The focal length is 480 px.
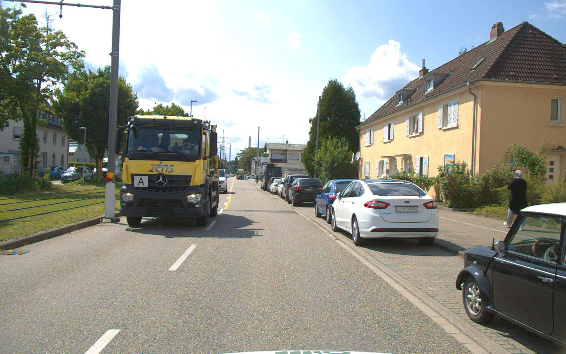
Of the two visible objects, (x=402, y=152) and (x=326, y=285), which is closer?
(x=326, y=285)

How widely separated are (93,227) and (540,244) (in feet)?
40.4

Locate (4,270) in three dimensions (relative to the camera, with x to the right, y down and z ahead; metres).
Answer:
(-4.55, 1.48, 7.65)

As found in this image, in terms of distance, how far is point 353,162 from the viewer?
47914mm

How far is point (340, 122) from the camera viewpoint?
5966cm

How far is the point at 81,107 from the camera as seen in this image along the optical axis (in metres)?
45.5

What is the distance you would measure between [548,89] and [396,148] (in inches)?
532

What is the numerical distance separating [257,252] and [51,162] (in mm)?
64061

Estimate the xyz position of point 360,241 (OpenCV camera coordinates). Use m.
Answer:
(1.67, 1.46, 10.89)

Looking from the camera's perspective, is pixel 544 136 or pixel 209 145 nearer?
pixel 209 145

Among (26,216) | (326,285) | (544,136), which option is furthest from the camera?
(544,136)

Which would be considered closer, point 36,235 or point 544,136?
point 36,235

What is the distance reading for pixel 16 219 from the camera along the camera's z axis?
14.8 meters

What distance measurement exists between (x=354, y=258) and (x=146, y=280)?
13.2 ft

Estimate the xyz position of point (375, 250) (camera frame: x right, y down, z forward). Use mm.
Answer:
(1848, 1540, 10069)

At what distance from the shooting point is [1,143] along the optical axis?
59884mm

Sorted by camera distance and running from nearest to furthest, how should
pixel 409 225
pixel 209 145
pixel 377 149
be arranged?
pixel 409 225, pixel 209 145, pixel 377 149

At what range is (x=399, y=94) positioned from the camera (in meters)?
39.9

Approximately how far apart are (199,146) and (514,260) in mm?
11710

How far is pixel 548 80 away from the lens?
972 inches

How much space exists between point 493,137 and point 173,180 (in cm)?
1759

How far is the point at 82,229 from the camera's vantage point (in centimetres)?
1325

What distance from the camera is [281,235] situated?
12666mm
